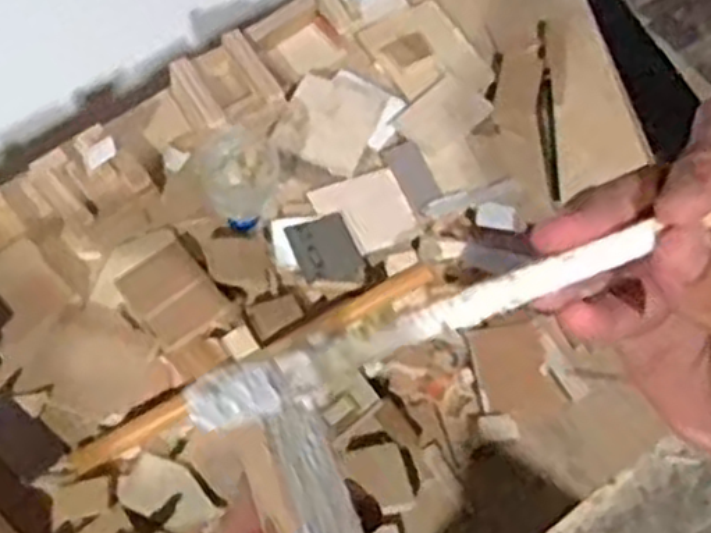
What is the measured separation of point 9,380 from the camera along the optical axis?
761 mm

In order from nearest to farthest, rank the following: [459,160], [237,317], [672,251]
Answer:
[672,251], [237,317], [459,160]

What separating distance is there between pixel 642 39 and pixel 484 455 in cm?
48.3

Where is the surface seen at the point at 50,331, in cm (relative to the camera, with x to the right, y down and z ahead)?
(-24.9, 5.3, 78.2)

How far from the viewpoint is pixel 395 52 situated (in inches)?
37.52

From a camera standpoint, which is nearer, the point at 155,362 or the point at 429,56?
the point at 155,362

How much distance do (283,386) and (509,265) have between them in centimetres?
63.0

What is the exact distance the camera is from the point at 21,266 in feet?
2.602

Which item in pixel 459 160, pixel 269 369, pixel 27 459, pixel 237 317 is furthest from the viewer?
pixel 459 160

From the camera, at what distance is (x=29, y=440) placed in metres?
0.743

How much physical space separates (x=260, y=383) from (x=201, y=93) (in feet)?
2.213

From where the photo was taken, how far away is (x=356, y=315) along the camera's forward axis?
0.799m

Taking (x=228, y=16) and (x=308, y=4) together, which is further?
(x=228, y=16)

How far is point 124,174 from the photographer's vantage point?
2.794 feet

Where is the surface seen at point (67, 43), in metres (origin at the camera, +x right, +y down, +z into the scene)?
(-0.436, -0.338, 1.455)

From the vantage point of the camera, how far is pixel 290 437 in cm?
26.2

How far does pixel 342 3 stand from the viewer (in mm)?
972

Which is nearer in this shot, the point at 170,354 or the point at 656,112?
the point at 170,354

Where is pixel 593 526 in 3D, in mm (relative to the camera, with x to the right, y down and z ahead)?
(368, 405, 1550)

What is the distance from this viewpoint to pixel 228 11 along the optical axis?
1401mm

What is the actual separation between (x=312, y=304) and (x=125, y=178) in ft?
0.660

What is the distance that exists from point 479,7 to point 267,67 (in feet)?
0.765

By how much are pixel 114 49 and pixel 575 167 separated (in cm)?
83.0
